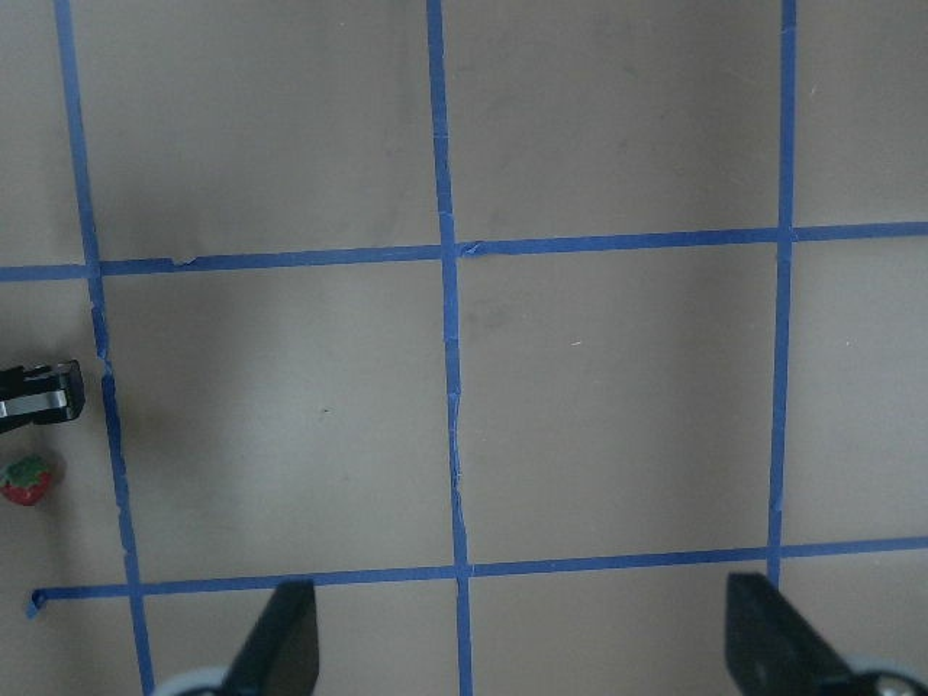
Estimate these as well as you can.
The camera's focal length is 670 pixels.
range to the small red green-capped strawberry (centimeters): 46.5
required lateral move for the small red green-capped strawberry: left
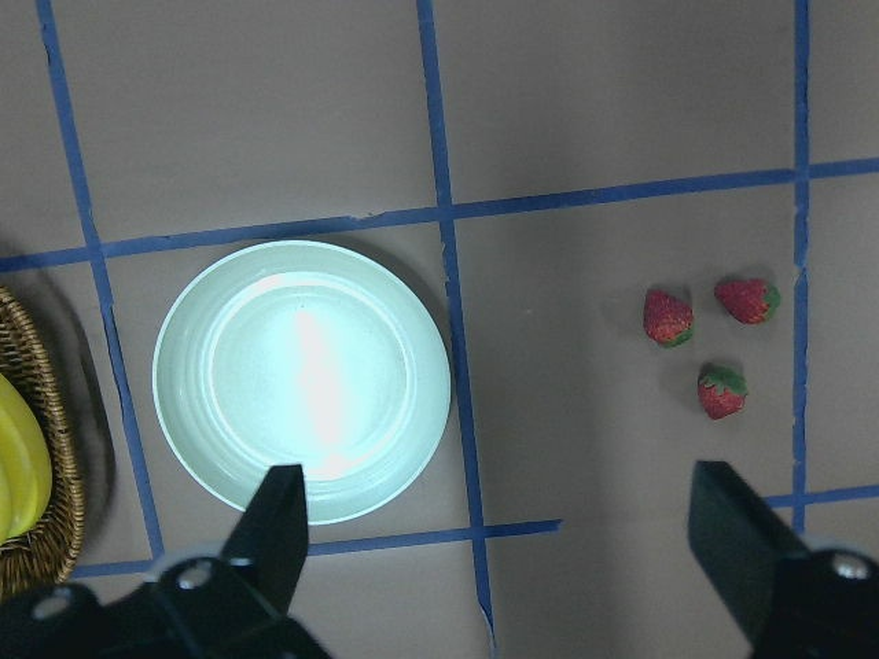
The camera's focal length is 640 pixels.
range to the small red green-capped strawberry @ <751, 301> (centimeters): 41.6
required lateral move for the small red green-capped strawberry @ <751, 301>: right
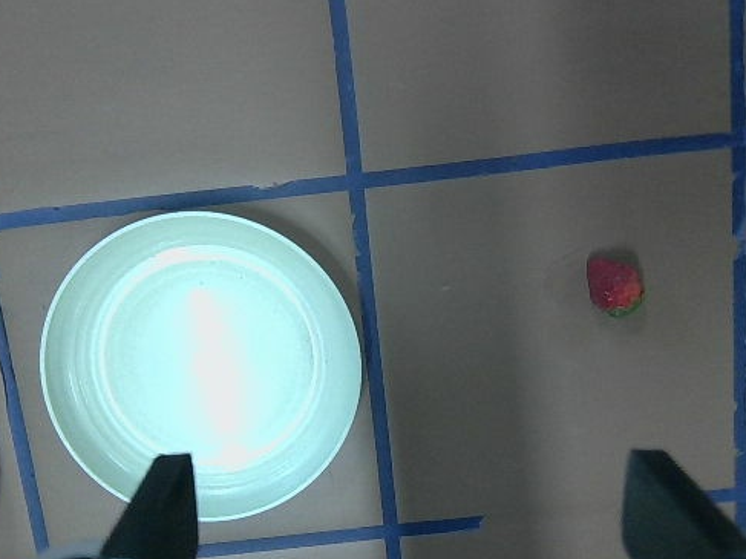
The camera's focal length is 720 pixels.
range to the small red green-capped strawberry (centimeters): 43.0
required lateral move for the small red green-capped strawberry: right
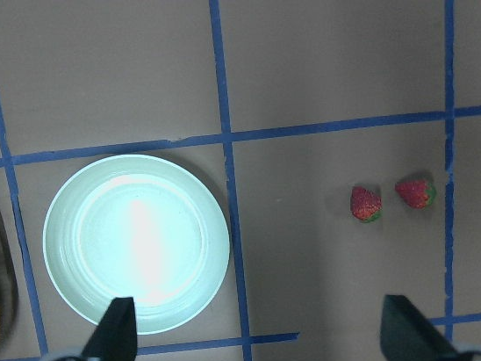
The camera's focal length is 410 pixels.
range to the small red green-capped strawberry @ <364, 201> (centimeters): 43.1
required lateral move for the small red green-capped strawberry @ <364, 201>: right
